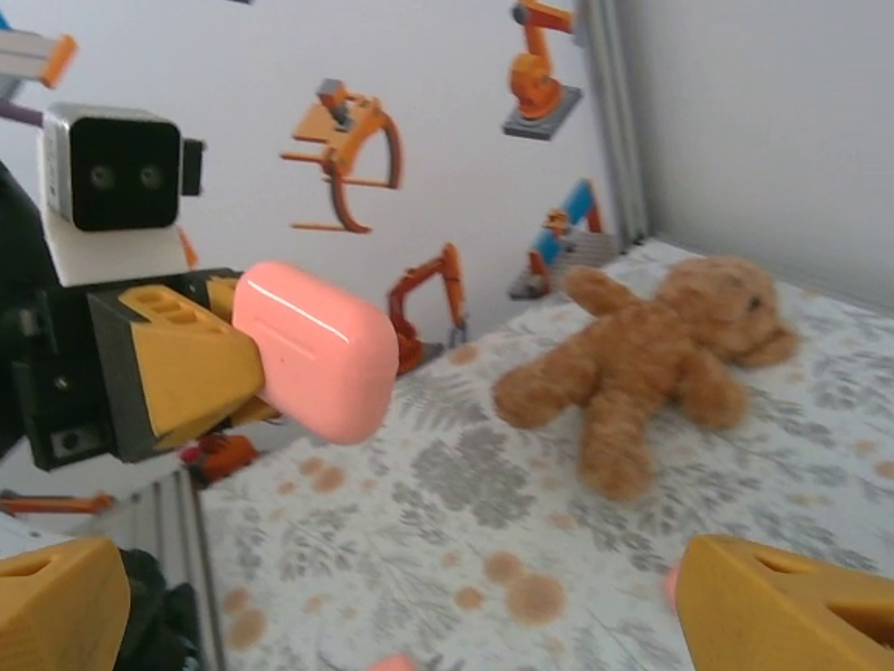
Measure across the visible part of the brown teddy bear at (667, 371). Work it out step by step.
Physical span ≈ 19.4 cm
Endpoints: (570, 296), (735, 424)
Span in the image = √((735 − 570)² + (424 − 296)²) = 209 px
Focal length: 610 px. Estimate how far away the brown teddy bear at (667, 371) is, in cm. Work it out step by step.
Distance = focal length × physical span / span in the image = 610 × 19.4 / 209 = 56.6 cm
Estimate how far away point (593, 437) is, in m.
0.516
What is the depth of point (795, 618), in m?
0.068
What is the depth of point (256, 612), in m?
0.574
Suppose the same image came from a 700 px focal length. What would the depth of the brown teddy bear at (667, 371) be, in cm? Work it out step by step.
Distance = focal length × physical span / span in the image = 700 × 19.4 / 209 = 65.0 cm
